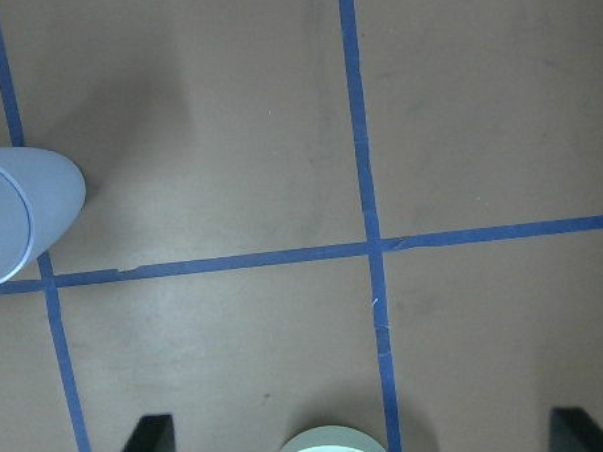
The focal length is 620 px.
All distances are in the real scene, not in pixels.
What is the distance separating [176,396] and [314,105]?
24.6cm

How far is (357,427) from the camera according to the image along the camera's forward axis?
476mm

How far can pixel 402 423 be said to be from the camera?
0.47 m

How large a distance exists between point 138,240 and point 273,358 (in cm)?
13.3

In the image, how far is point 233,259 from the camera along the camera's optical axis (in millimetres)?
449

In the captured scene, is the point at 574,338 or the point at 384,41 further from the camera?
the point at 574,338

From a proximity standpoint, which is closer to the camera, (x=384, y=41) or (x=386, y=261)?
(x=384, y=41)

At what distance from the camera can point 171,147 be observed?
1.414ft

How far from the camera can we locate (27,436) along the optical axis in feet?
1.64

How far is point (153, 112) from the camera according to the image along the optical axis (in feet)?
1.40

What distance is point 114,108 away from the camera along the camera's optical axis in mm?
427

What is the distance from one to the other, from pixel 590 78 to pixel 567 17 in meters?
0.04

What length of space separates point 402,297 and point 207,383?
16.2 centimetres

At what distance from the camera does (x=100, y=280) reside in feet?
1.51

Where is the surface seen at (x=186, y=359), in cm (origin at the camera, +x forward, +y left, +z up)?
(47.2, 8.7, -10.1)

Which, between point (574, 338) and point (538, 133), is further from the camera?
point (574, 338)

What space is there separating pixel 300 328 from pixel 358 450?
0.305ft

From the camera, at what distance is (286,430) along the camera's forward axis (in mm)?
481

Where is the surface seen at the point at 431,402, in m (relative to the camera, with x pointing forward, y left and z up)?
(0.467, -0.098, -0.132)

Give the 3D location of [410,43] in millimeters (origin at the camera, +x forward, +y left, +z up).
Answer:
(401, -72, 121)

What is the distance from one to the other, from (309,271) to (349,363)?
0.08 metres
